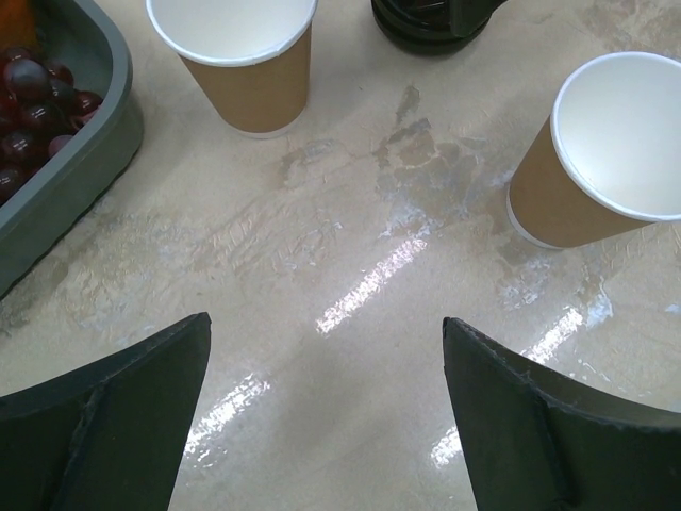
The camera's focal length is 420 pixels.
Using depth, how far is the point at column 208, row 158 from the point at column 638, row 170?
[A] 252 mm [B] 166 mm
A

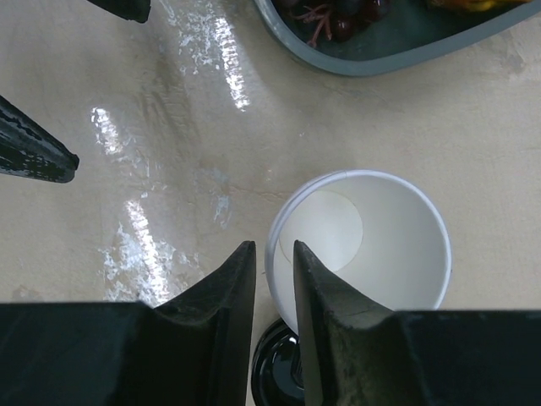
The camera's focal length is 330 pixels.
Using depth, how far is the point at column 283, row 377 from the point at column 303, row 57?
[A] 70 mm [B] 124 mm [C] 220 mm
C

